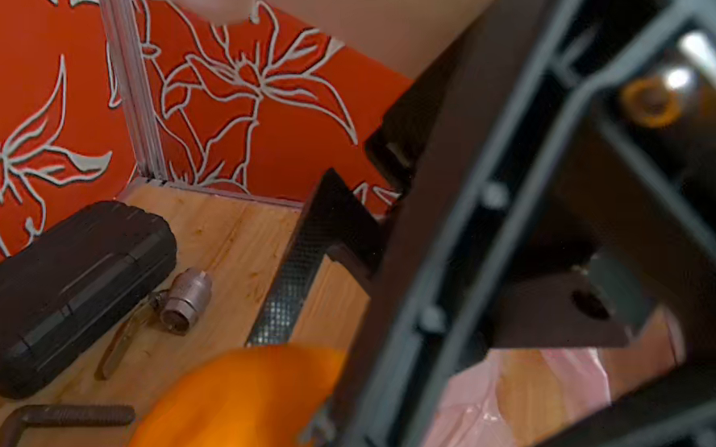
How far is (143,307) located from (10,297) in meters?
0.141

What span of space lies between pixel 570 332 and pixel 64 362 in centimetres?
53.5

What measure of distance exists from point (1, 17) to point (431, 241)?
70.0 cm

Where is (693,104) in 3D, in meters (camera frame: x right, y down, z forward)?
(0.038, -0.013, 0.070)

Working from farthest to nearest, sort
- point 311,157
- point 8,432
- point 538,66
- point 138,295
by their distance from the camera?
point 311,157 → point 138,295 → point 8,432 → point 538,66

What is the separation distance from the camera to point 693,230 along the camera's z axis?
74 mm

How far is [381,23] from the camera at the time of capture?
0.395 feet

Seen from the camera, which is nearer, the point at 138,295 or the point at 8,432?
the point at 8,432

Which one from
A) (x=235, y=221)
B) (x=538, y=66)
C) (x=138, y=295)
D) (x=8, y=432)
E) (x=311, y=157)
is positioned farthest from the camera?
(x=311, y=157)

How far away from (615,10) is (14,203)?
72.8 centimetres

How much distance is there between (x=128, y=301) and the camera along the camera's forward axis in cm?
58.1

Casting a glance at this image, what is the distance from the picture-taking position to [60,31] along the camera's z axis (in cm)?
66.5

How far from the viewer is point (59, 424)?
47.7 centimetres

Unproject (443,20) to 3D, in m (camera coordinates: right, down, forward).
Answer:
(0.016, -0.038, 0.113)

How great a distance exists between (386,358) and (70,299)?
54.9 centimetres

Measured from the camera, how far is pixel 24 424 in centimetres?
47.1

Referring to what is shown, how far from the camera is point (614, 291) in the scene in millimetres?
118

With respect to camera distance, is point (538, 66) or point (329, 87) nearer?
point (538, 66)

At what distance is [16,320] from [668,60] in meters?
0.573

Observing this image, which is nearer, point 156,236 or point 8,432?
point 8,432

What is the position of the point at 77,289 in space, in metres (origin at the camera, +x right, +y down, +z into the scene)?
(-0.296, 0.065, 0.529)

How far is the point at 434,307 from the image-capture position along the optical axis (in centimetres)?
6.5

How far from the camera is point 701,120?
7.1 centimetres
